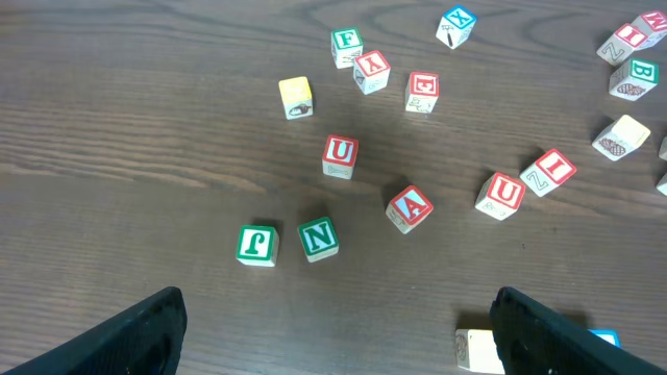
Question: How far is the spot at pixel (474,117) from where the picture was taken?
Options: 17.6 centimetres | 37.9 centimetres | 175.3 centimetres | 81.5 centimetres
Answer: 37.9 centimetres

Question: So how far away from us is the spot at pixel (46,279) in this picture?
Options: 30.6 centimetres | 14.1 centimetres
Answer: 30.6 centimetres

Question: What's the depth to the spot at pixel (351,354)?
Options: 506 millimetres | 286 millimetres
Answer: 286 millimetres

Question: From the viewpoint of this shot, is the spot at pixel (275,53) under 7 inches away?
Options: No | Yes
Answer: No

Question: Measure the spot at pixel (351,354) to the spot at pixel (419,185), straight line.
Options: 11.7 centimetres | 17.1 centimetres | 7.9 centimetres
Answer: 17.1 centimetres

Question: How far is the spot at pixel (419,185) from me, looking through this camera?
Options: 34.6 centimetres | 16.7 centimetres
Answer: 34.6 centimetres

